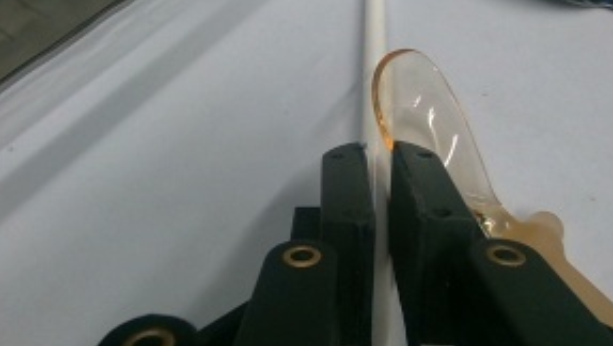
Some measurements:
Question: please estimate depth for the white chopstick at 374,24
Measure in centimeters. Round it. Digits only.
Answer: 14

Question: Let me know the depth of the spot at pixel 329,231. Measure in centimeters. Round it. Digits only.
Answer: 7

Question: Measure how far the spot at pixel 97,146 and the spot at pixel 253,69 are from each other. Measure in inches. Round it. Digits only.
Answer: 2

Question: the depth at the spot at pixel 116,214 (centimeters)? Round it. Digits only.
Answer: 11

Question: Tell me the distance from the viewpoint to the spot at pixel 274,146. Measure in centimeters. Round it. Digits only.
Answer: 12

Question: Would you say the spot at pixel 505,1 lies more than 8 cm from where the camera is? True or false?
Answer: True.

